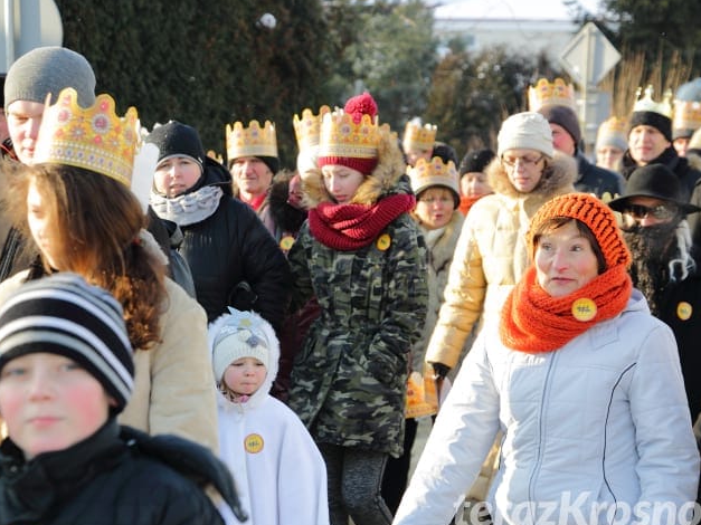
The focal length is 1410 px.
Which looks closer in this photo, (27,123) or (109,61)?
(27,123)

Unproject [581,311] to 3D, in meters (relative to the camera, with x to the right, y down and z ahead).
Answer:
(0.77, 0.16, 4.74)

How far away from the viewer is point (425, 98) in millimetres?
44793

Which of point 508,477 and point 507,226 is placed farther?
point 507,226

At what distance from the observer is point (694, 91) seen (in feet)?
76.9

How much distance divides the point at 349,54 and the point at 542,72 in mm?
7083

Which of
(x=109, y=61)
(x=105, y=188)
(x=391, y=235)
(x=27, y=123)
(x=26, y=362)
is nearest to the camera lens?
(x=26, y=362)

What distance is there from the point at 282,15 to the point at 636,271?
44.0ft

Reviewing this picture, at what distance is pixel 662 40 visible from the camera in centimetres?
3767

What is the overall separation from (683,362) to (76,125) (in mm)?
3479

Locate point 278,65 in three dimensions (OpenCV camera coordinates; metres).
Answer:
(-0.99, -2.74, 19.59)

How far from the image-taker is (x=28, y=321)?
2814 mm

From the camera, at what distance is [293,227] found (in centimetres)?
807

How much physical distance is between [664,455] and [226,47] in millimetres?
14019

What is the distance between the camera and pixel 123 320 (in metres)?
3.15

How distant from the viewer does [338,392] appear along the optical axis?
6693 millimetres

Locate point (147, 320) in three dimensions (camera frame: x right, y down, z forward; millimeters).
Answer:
(-507, 144, 3521)

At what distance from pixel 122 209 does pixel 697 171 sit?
26.3 feet

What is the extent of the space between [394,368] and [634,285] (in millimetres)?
1184

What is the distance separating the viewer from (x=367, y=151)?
705cm

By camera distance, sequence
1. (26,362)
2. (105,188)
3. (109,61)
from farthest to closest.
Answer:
(109,61), (105,188), (26,362)

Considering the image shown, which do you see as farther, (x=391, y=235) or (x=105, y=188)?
(x=391, y=235)

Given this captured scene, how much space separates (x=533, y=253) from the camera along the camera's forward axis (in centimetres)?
509
